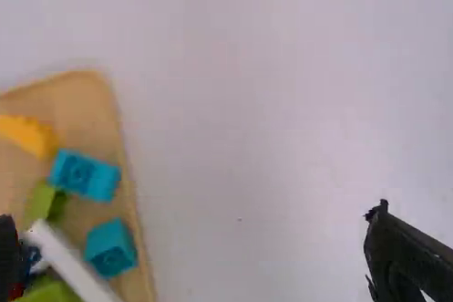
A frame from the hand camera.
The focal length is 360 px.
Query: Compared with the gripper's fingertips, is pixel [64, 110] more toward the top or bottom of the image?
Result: Top.
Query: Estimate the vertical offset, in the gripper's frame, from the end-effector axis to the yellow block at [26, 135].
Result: 9.0 cm down.
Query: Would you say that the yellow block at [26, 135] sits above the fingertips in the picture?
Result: Yes.
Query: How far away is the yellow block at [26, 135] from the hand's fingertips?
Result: Roughly 26.3 cm.
